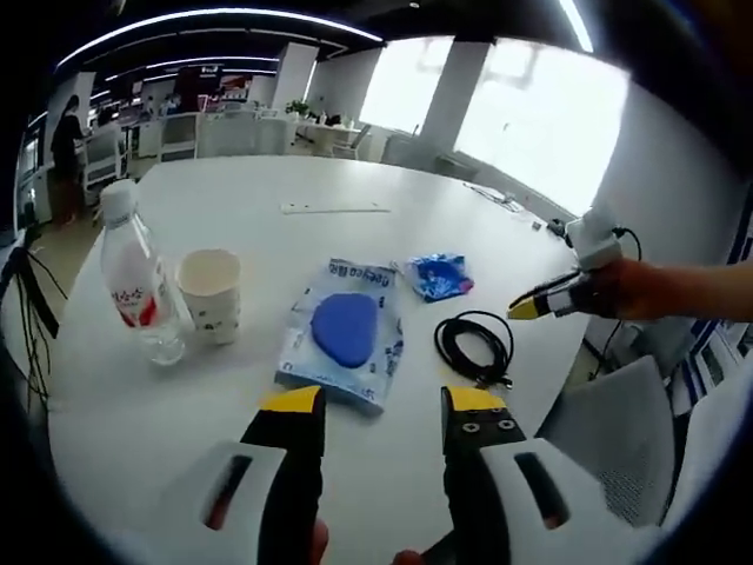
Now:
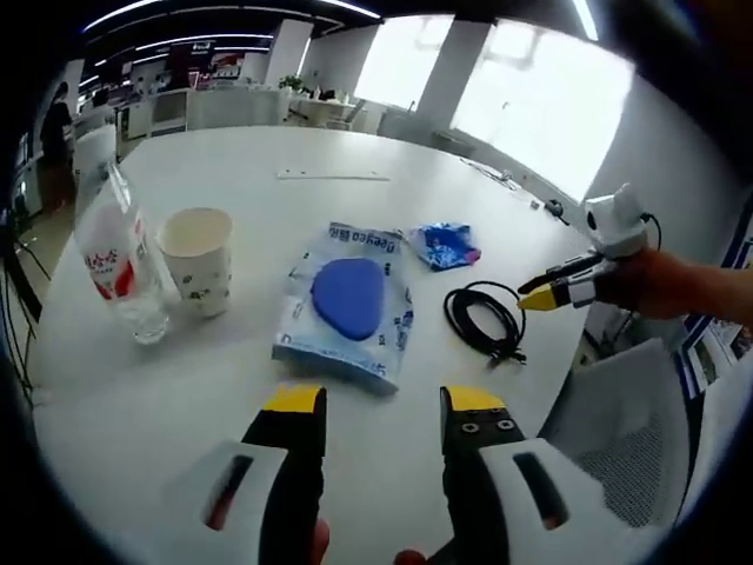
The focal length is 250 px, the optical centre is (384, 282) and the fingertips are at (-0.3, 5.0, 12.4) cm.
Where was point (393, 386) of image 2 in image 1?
[380, 409]
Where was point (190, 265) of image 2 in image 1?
[205, 302]
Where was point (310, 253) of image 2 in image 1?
[311, 289]
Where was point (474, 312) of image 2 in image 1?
[463, 341]
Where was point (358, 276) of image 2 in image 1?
[354, 309]
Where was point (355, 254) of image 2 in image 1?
[352, 289]
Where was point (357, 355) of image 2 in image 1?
[349, 381]
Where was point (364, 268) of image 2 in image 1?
[359, 303]
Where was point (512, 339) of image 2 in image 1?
[500, 364]
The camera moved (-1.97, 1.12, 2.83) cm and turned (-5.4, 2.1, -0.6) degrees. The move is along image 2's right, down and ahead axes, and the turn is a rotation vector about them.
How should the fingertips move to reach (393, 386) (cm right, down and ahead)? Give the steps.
Same point in image 1: (380, 409)
Lens distortion: small
Without the rotation = (380, 409) rotated by (5.4, -2.1, 0.6) degrees = (370, 381)
Disparity in x = 370 - 393 = -23 px
Pixels from centre = 370 - 384 = -14 px
Depth = (focal length * move right - pixels from centre * move ahead) / disparity = (250 * (-1.97) - (-14) * 2.83) / (-23) = (-492.5 - (-39.62)) / (-23) = -452.88 / (-23) = 19.7 cm
Right of the camera: about 0.8 cm
Down from the camera: about 8.8 cm
Offset = (right, down, depth) - fingertips = (0.8, 8.8, 19.7) - (-0.3, 5.0, 12.4) = (1.1, 3.8, 7.3) cm
Between the fingers? no
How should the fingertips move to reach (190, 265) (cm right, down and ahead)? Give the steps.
Same point in image 1: (205, 302)
Lens distortion: too large to triangulate
Depth: about 13.8 cm
Right of the camera: about -13.9 cm
Down from the camera: about -1.2 cm
Offset = (right, down, depth) - fingertips = (-13.9, -1.2, 13.8) - (-0.3, 5.0, 12.4) = (-13.6, -6.2, 1.4) cm
Between the fingers? no
